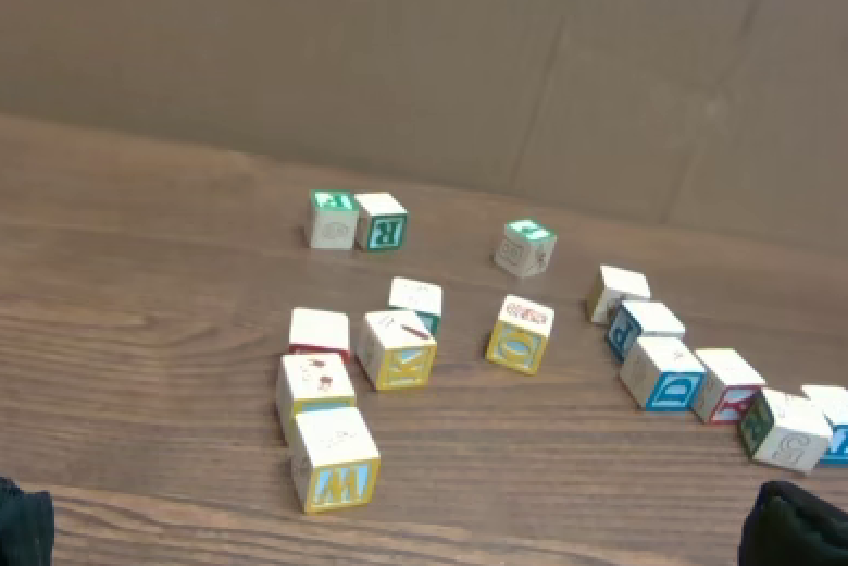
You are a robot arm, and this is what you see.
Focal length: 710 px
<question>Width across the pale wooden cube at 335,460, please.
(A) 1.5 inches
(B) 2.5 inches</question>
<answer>(A)</answer>
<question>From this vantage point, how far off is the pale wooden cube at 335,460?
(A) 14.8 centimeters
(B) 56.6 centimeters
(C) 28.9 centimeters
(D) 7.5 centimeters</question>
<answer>(C)</answer>
